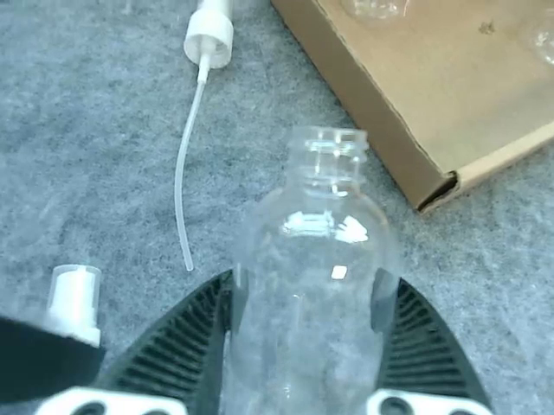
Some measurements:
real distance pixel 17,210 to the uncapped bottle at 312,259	0.138 metres
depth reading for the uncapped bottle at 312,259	0.130 metres
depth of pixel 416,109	0.194 metres
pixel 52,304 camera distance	0.152 metres
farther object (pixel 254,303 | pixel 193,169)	pixel 193,169
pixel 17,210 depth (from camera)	0.175 metres
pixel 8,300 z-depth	0.162 metres
